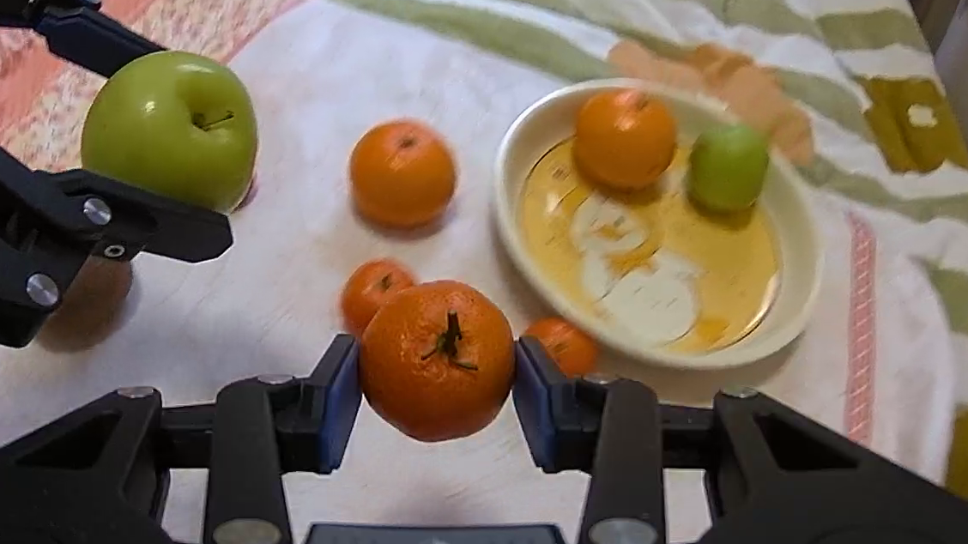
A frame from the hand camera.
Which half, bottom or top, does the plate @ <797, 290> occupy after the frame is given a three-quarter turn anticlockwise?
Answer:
bottom
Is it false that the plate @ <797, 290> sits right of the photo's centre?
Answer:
no
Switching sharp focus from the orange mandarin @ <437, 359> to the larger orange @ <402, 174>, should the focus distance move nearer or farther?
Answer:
farther
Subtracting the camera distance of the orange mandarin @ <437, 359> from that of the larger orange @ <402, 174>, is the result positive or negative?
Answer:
positive
